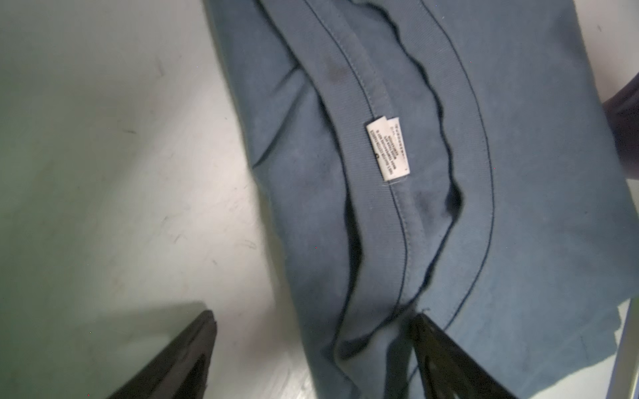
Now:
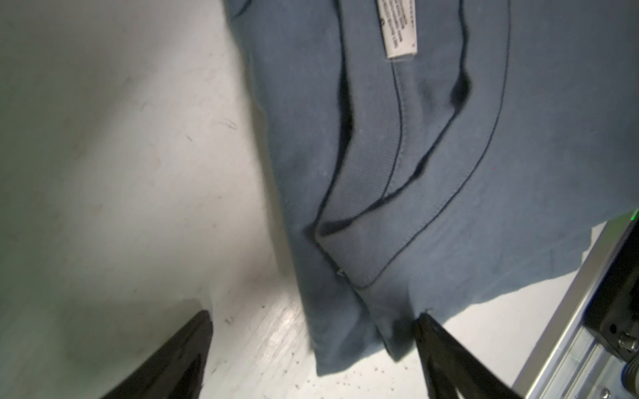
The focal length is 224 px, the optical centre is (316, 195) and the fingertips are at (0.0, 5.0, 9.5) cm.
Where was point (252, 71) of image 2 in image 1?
[270, 211]
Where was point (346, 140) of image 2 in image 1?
[356, 263]
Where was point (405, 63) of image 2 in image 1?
[401, 184]
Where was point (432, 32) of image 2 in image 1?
[420, 154]
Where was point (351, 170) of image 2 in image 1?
[364, 290]
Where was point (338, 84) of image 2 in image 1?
[344, 210]
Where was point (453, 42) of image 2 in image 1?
[440, 158]
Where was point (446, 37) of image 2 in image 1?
[433, 156]
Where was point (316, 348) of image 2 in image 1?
out of view
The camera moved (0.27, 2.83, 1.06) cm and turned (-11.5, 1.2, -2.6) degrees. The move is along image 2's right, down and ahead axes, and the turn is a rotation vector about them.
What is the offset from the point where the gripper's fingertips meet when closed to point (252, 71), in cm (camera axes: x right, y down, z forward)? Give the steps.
Same point in image 1: (270, 211)
Lens distortion: small, but non-square pixels can throw off triangulation
Estimated depth ≈ 8.4 cm
Right of the camera ≈ -2.4 cm
Down from the camera ≈ -4.4 cm
From the fingertips = (right, down, depth) - fingertips = (-2.4, -4.4, 8.4) - (0.0, 5.0, 9.5) = (-2.4, -9.4, -1.1) cm
Between the fingers? no
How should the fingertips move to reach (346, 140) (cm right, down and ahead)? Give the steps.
Same point in image 1: (356, 263)
Lens distortion: small, but non-square pixels can throw off triangulation
Estimated depth ≈ 9.1 cm
Right of the camera = (x - centre x) × depth / focal length = (346 - 316) × 9.1 / 224 = 1.2 cm
Down from the camera = (y - centre y) × depth / focal length = (140 - 195) × 9.1 / 224 = -2.2 cm
From the fingertips = (right, down, depth) - fingertips = (1.2, -2.2, 9.1) - (0.0, 5.0, 9.5) = (1.2, -7.2, -0.4) cm
Between the fingers? no
